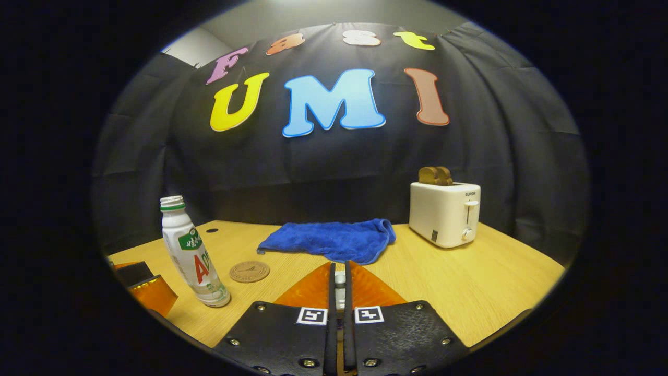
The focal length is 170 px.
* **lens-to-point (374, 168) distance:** 555 mm
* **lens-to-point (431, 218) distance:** 355 mm
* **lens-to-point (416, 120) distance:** 520 mm
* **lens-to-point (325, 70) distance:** 527 mm
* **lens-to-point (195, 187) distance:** 595 mm
